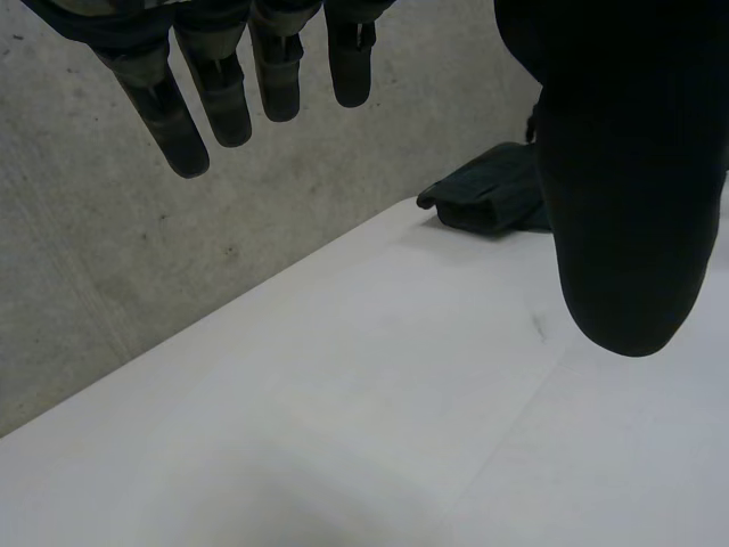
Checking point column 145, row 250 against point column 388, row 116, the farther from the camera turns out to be point column 388, row 116.
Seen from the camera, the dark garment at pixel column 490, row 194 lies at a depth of 59.8 centimetres.
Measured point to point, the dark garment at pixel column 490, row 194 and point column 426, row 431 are 36.9 centimetres apart.
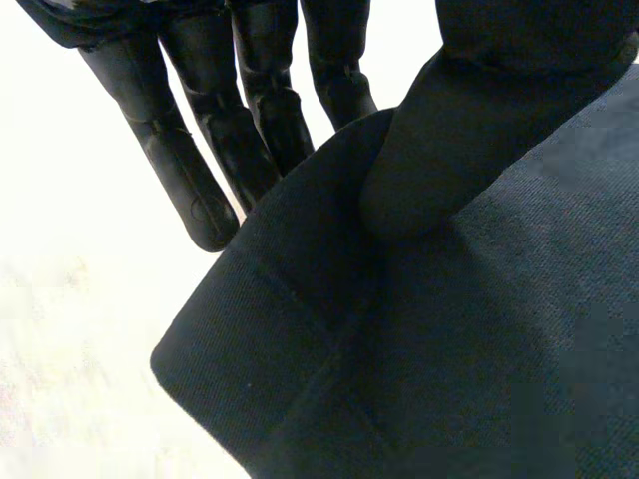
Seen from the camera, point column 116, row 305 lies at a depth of 62.6 centimetres.
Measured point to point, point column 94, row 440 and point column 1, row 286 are 27.0 centimetres apart.
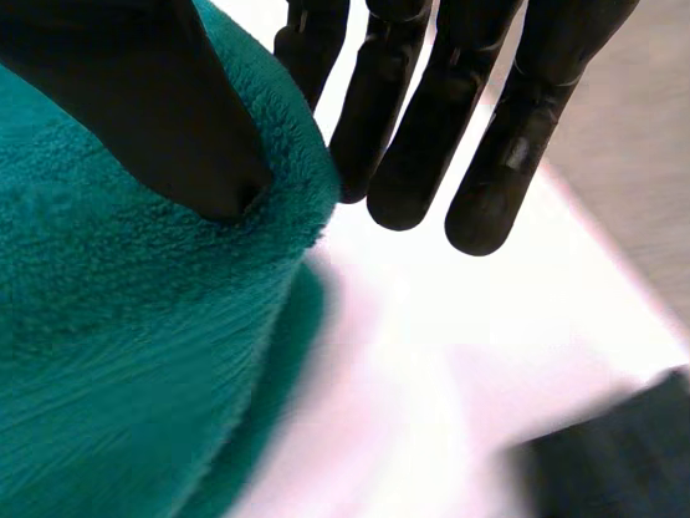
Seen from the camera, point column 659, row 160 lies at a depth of 52.5 centimetres.
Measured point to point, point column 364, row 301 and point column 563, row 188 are 38.5 centimetres apart.
